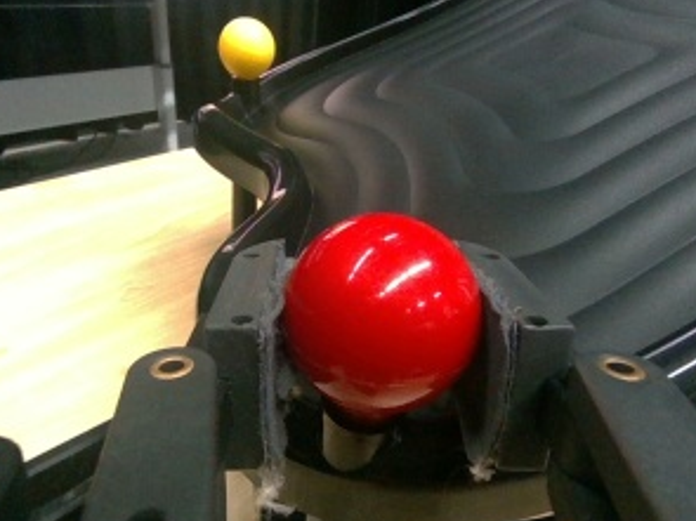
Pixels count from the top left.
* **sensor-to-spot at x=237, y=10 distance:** 219 cm
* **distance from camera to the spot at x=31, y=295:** 29 cm
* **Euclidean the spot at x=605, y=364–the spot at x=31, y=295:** 31 cm
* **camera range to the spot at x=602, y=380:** 7 cm
